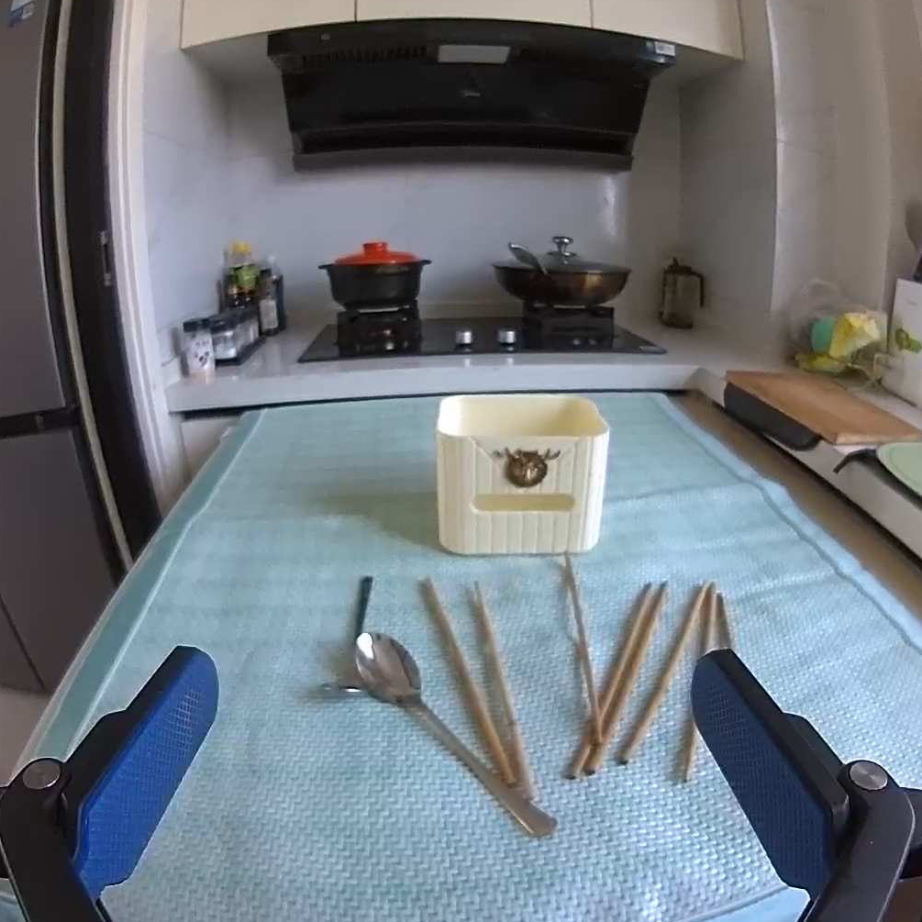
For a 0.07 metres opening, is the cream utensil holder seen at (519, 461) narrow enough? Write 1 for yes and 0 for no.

0

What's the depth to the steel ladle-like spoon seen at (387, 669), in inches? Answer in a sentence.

The estimated depth of the steel ladle-like spoon seen at (387, 669) from the camera is 15.4 inches.

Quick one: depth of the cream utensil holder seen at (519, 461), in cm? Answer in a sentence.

The cream utensil holder seen at (519, 461) has a depth from the camera of 51.0 centimetres.

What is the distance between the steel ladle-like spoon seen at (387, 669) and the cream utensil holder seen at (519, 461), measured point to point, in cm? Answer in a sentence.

The cream utensil holder seen at (519, 461) lies at a distance from the steel ladle-like spoon seen at (387, 669) of about 22.2 centimetres.

